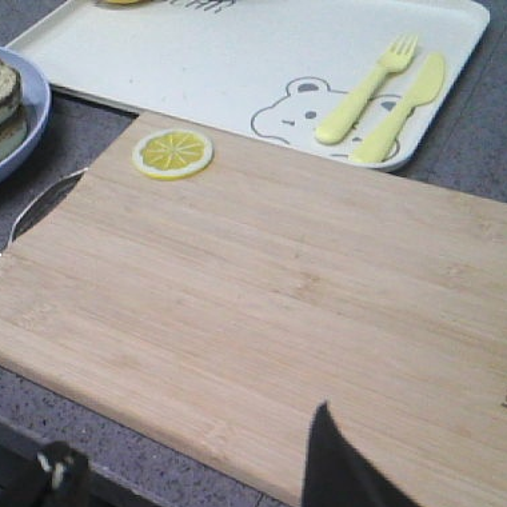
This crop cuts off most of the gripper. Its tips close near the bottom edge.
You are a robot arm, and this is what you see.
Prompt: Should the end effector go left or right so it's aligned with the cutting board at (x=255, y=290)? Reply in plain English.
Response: Compared with the jaws, the cutting board at (x=255, y=290) is off to the right.

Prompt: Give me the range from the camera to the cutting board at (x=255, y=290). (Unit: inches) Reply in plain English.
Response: The cutting board at (x=255, y=290) has a depth from the camera of 15.1 inches.

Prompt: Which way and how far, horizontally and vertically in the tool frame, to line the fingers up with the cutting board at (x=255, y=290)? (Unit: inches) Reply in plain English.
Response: To line the gripper up with the cutting board at (x=255, y=290) in its own frame, it should move 1.6 inches right and 2.2 inches down.

